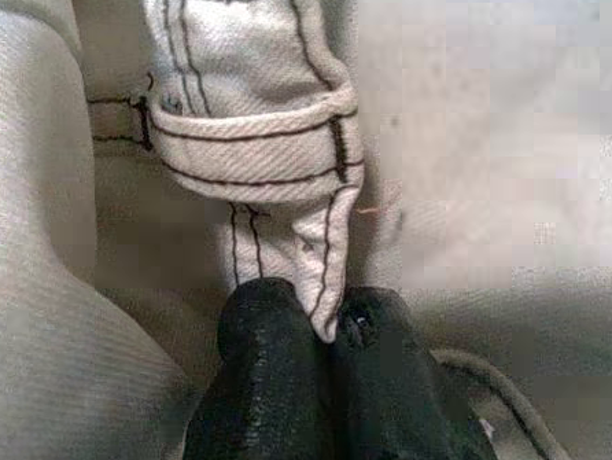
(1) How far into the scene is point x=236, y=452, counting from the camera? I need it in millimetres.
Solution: ~58 mm
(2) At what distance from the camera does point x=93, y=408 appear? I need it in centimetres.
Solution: ~6.2 cm
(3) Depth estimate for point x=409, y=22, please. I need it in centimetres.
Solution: ~9.3 cm
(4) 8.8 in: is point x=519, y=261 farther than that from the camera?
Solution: No
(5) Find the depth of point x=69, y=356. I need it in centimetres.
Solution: ~6.0 cm
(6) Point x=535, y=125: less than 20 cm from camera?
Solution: Yes
